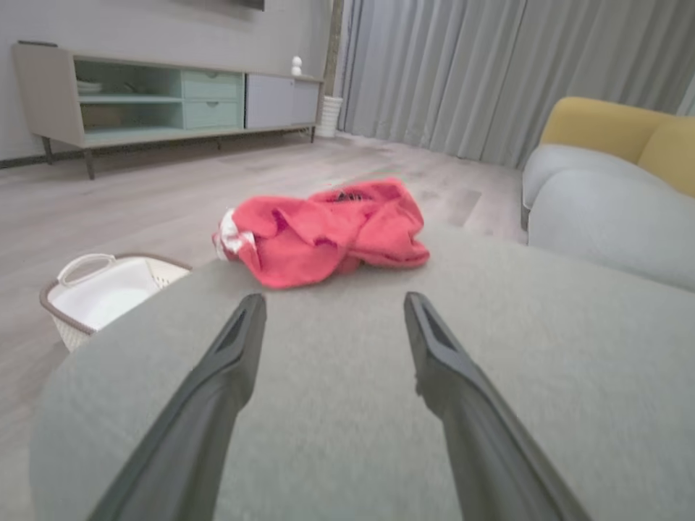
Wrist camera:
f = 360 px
Tell me which of the point at [659, 392] and the point at [182, 85] is more distant from the lens.
The point at [182, 85].
What depth would a depth sensor at the camera report for the point at [404, 98] in m?
3.74m.
Report the depth value at the point at [272, 171]. [m]
2.10m.
i need the depth for the point at [473, 320]
[m]
0.30m.
Using depth, how far is the point at [672, 47] from the point at [272, 171] in m?
3.25m.
What depth does the camera see the point at [337, 404] at in m?
0.22m.
Say the depth of the point at [672, 47]. [m]
2.78m.
